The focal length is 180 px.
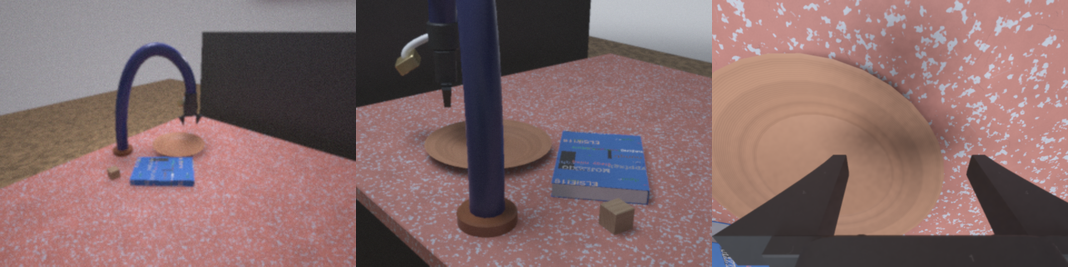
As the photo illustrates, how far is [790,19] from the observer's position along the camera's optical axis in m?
0.127

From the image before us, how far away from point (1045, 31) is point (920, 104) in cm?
10.1

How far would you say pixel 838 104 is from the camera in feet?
0.490

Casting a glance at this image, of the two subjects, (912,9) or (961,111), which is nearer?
(912,9)

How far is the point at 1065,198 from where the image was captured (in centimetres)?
21.9

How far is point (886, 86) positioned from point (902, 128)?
4.0 centimetres

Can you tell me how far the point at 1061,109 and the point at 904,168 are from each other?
15.0cm

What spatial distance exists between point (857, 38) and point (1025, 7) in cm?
11.7

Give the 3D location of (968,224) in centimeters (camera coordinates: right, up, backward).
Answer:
(10.7, -12.4, -24.8)

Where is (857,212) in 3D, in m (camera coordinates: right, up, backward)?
(-0.041, -0.100, -0.230)

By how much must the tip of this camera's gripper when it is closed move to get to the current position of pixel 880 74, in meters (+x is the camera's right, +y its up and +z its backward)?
(-0.018, 0.064, -0.050)

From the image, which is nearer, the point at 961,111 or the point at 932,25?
the point at 932,25

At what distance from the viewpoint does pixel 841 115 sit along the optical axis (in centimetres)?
15.9

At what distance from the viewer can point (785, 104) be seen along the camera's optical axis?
0.495ft

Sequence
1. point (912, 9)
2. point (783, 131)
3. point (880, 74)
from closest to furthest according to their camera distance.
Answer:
point (912, 9) < point (880, 74) < point (783, 131)

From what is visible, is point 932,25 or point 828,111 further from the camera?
point 828,111

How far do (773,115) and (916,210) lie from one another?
0.175 metres

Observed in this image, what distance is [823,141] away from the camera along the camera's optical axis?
0.574 ft

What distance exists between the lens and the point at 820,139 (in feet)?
0.570

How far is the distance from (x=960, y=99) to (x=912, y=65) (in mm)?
51

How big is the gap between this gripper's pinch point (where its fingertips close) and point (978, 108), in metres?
0.102

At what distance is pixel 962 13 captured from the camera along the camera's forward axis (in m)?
0.124

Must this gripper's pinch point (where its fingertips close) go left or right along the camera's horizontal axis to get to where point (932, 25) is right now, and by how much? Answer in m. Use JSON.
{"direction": "right", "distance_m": 0.020}

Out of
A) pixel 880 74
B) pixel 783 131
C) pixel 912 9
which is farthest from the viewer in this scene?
pixel 783 131

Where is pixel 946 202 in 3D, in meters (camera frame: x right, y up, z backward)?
(0.070, -0.085, -0.225)

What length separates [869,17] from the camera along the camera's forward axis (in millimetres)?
126
